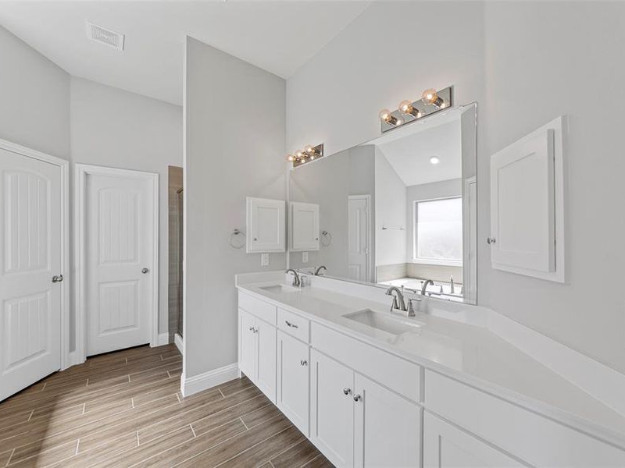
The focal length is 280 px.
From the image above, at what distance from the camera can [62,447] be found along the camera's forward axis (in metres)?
1.74

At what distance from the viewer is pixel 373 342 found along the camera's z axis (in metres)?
1.21

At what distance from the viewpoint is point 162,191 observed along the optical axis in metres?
3.40

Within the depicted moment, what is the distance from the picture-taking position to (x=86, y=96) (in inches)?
119

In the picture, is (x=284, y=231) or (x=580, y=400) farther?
(x=284, y=231)

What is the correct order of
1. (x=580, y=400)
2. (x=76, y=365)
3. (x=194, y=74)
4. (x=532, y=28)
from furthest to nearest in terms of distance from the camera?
(x=76, y=365), (x=194, y=74), (x=532, y=28), (x=580, y=400)

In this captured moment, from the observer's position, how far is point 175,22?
2.18 m

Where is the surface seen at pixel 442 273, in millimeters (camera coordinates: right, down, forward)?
(735, 223, 1558)

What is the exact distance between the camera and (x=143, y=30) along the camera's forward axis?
89.5 inches

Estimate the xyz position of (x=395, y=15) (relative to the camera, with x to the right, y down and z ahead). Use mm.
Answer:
(547, -1434, 1818)

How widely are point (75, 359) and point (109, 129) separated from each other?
8.04 feet

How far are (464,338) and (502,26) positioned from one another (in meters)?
1.39

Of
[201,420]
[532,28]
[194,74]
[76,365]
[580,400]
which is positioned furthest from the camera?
[76,365]

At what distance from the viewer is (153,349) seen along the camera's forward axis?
3230 millimetres

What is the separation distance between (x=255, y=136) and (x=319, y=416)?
2350mm

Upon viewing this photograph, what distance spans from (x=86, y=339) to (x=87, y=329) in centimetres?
10

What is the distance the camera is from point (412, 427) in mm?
1060

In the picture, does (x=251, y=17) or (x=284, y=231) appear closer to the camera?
(x=251, y=17)

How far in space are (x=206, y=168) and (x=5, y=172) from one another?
153 centimetres

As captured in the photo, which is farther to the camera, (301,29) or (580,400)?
(301,29)

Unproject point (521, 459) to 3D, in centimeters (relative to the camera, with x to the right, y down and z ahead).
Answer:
(59, 64, 78)

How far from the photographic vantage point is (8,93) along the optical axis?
2.30 metres

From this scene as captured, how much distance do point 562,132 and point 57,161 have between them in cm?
373
